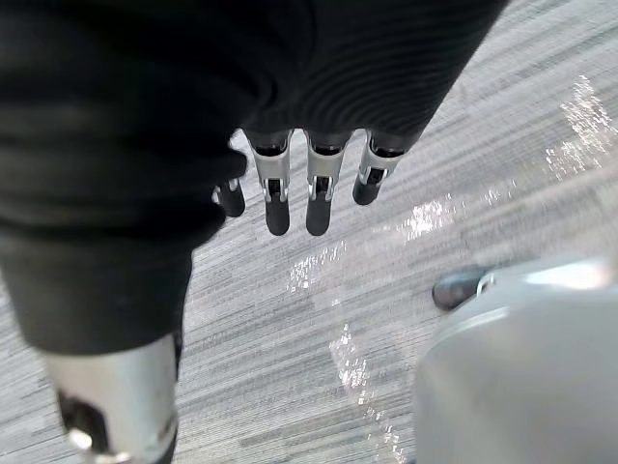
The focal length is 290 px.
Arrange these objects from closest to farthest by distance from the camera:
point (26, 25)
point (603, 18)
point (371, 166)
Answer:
point (26, 25), point (371, 166), point (603, 18)

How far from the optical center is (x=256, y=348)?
23.68 inches

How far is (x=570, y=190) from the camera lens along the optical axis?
0.449 m

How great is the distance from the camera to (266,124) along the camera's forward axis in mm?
69

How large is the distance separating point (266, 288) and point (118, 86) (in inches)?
22.99

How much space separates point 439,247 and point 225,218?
20.07 inches

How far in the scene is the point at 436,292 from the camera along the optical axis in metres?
0.495

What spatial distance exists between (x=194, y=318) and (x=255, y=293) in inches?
6.56

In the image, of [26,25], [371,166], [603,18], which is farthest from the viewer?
[603,18]

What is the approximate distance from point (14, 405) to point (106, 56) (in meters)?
1.287

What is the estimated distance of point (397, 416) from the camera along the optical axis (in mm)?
498

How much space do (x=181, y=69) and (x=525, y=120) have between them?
61.6 centimetres

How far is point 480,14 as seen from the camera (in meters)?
0.047

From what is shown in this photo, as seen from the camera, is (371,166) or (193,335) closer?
(371,166)

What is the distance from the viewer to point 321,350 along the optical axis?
0.555 metres

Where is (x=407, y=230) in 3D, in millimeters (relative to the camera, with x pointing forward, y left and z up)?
(523, -192, 21)

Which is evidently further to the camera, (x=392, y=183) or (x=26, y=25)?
(x=392, y=183)

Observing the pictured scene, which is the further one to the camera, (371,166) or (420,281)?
(420,281)

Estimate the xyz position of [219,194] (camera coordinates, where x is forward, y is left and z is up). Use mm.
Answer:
(148, 41, 24)

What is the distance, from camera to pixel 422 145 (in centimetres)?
53.2

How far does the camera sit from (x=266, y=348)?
0.594 meters

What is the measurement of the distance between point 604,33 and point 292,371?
79.6cm

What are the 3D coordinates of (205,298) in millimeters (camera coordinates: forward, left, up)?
(658, 216, -126)
